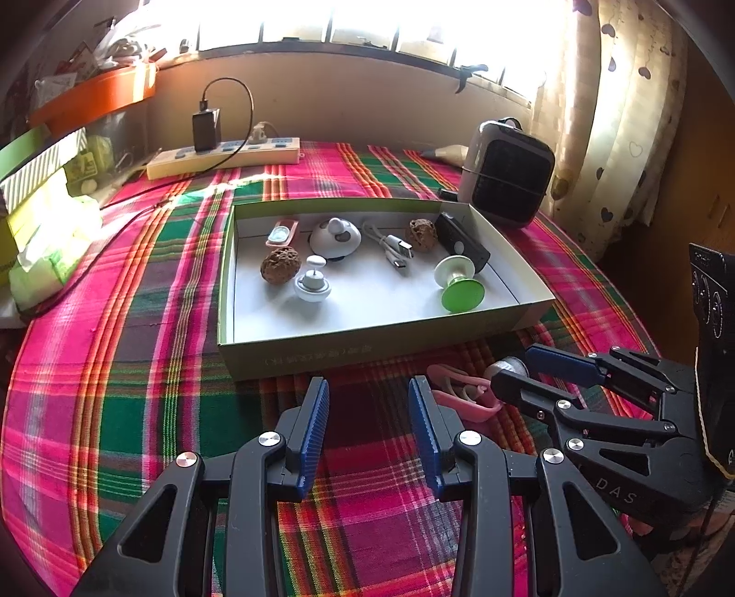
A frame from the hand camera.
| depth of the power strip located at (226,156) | 33.2 centimetres |
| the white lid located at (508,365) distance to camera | 15.3 centimetres |
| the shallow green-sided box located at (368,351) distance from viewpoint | 15.8 centimetres |
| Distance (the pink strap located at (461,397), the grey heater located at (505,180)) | 27.8 centimetres |
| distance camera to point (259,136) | 35.6 centimetres |
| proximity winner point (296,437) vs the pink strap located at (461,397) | point (296,437) |
